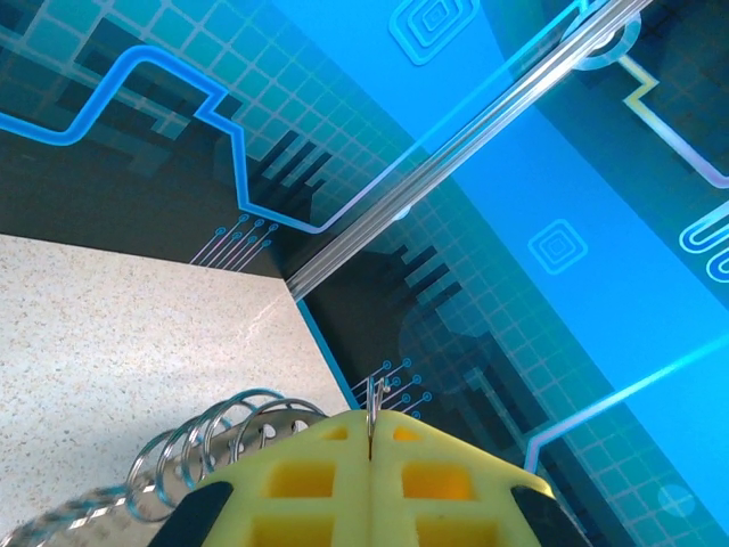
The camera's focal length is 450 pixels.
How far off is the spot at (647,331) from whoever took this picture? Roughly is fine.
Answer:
67 cm.
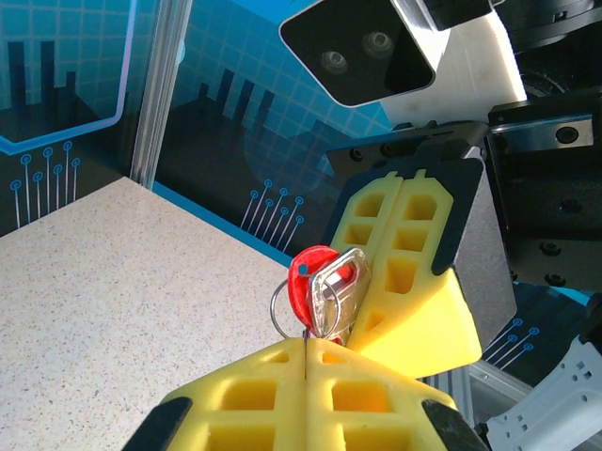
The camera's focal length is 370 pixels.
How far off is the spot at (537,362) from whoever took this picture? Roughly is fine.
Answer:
75 cm.
